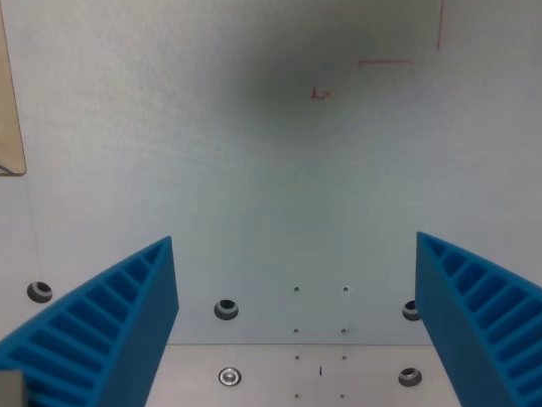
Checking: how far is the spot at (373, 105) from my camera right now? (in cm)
40.0 cm
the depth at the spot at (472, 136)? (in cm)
40.7 cm
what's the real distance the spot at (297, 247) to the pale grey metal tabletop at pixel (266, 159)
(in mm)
71 mm
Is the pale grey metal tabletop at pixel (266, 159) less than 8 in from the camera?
No
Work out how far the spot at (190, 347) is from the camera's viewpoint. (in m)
0.477 m
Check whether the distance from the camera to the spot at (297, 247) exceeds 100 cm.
No
